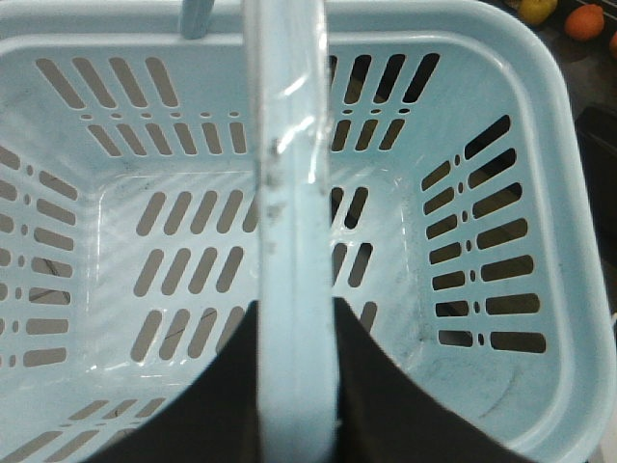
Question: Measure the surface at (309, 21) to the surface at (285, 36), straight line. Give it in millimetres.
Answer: 6 millimeters

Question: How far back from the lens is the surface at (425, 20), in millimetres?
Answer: 215 millimeters

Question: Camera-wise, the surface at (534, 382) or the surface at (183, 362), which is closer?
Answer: The surface at (534, 382)

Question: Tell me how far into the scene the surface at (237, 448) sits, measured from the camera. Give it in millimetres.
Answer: 61 millimeters

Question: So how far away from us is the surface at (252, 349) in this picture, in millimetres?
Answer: 89 millimeters

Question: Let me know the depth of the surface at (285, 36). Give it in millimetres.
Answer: 94 millimeters

